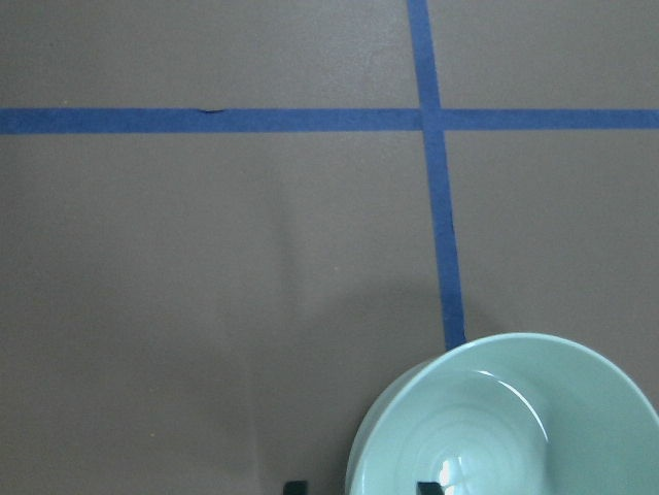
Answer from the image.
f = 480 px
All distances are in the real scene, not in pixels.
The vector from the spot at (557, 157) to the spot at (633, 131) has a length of 2in.
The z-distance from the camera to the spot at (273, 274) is 7in.
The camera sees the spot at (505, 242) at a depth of 8in.
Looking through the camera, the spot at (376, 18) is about 8in away.
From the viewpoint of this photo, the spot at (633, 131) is 9in away.
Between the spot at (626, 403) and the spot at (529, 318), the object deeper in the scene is the spot at (529, 318).
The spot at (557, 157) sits 9in from the camera.
